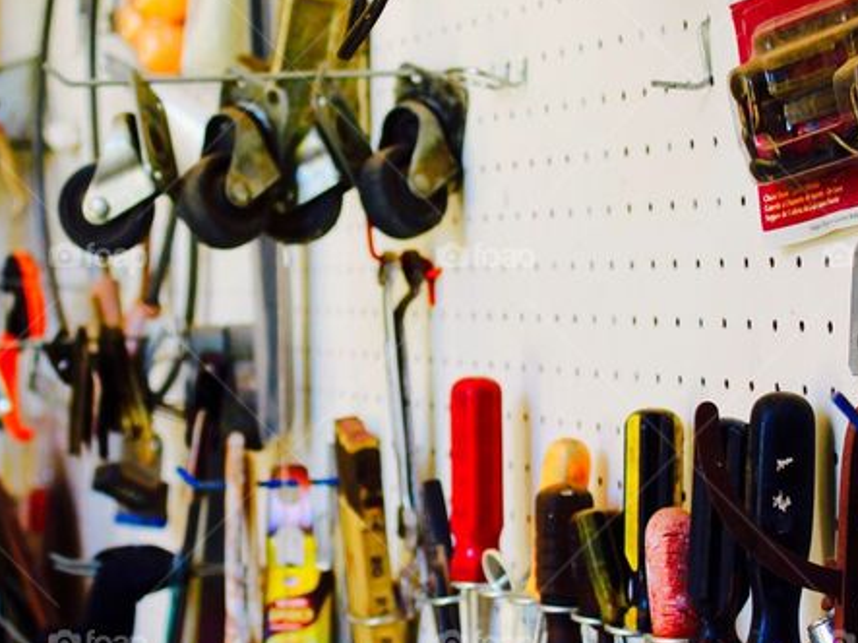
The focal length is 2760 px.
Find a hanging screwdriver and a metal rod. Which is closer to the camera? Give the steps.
Hanging screwdriver: at (771, 591), depth ~ 126.3 cm
Metal rod: at (289, 78), depth ~ 161.4 cm
Depths: 126.3 < 161.4
Closer: hanging screwdriver
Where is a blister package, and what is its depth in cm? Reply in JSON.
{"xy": [831, 80], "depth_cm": 126.8}
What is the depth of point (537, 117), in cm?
154.8
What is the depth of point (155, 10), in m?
1.948
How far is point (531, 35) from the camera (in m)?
1.555
